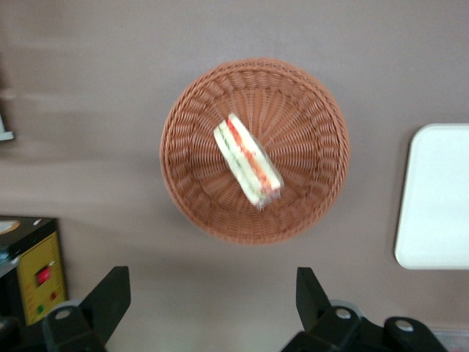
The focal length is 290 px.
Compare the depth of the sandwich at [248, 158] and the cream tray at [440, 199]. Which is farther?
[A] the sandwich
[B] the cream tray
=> B
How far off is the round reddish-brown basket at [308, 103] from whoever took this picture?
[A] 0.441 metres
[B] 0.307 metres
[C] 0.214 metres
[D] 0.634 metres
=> A
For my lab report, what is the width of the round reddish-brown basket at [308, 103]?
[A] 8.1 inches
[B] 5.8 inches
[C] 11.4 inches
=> C
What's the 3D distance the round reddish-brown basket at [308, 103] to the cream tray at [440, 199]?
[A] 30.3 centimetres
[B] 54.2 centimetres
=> A
